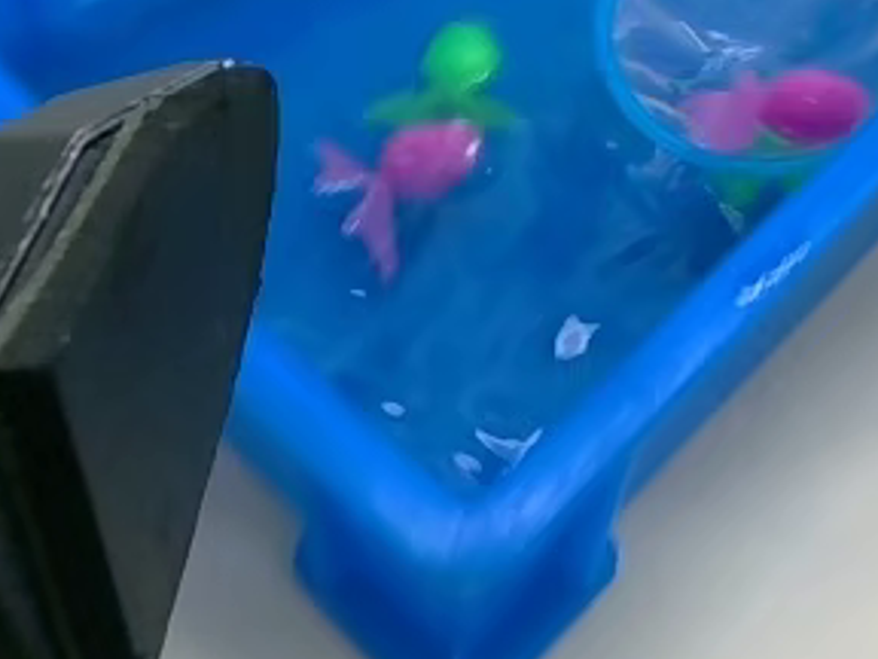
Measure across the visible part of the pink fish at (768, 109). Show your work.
True size ~ 3.9 cm
Opposite edges: (687, 118), (866, 100)
Size in pixels = sqrt((866 - 687)**2 + (118 - 100)**2) = 180 px
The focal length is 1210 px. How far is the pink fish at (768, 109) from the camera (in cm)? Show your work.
Depth = focal length * true size / size in pixels = 1210 * 3.9 / 180 = 26.2 cm
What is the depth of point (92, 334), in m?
0.062
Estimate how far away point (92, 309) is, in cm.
6.2
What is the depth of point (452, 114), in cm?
27.5
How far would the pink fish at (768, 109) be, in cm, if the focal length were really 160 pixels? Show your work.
Depth = focal length * true size / size in pixels = 160 * 3.9 / 180 = 3.5 cm
